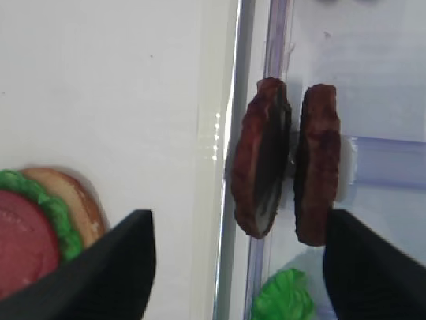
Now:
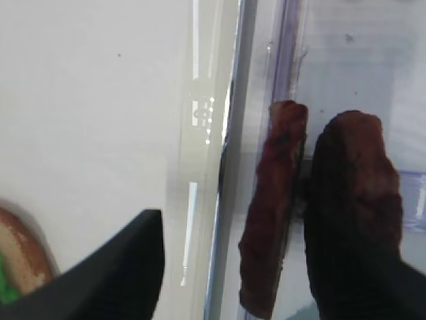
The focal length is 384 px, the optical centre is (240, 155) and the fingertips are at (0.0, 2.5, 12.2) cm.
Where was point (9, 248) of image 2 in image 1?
[73, 201]
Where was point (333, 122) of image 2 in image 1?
[305, 94]
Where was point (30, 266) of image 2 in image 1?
[88, 216]
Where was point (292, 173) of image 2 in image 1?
[265, 122]
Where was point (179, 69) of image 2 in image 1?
[197, 63]
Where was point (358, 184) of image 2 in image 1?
[310, 125]
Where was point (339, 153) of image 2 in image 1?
[305, 112]
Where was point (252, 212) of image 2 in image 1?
[238, 148]
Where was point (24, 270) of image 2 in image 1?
[83, 218]
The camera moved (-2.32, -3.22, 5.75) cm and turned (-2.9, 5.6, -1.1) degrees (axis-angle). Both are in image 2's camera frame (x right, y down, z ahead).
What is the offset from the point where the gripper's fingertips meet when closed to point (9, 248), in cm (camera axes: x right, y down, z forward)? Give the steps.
Same point in image 1: (73, 201)
Lens distortion: small
With the camera's turn undone = (73, 201) rotated by (2.9, -5.6, 1.1) degrees = (26, 179)
Shift in y = 179 − 248 = -69 px
Pixels from centre = 179 − 155 = 24 px
Depth = (focal length × move down − pixels from centre × move ahead) / shift = (384 × (-3.22) − 24 × 5.75) / (-69) = (-1236.48 − 138) / (-69) = -1374.48 / (-69) = 19.9 cm
Right of the camera = (x − centre x) × depth / focal length = (9 − 240) × 19.9 / 384 = -12.0 cm
Down from the camera = (y − centre y) × depth / focal length = (248 − 155) × 19.9 / 384 = 4.8 cm
Offset = (right, down, depth) − fingertips = (-12.0, 4.8, 19.9) − (0.0, 2.5, 12.2) = (-12.0, 2.3, 7.7) cm
Is that point where the fingertips would close? no
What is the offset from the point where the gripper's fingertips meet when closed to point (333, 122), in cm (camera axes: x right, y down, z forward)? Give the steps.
Same point in image 1: (305, 94)
Lens distortion: small
With the camera's turn undone = (305, 94) rotated by (2.9, -5.6, 1.1) degrees = (269, 76)
Shift in x = 269 − 333 = -64 px
Pixels from centre = 269 − 240 = 29 px
Depth = (focal length × move right − pixels from centre × move ahead) / shift = (384 × (-2.32) − 29 × 5.75) / (-64) = (-890.88 − 166.75) / (-64) = -1057.63 / (-64) = 16.5 cm
Right of the camera = (x − centre x) × depth / focal length = (333 − 240) × 16.5 / 384 = 4.0 cm
Down from the camera = (y − centre y) × depth / focal length = (122 − 155) × 16.5 / 384 = -1.4 cm
Offset = (right, down, depth) − fingertips = (4.0, -1.4, 16.5) − (0.0, 2.5, 12.2) = (4.0, -3.9, 4.3) cm
Is that point where the fingertips would close? no
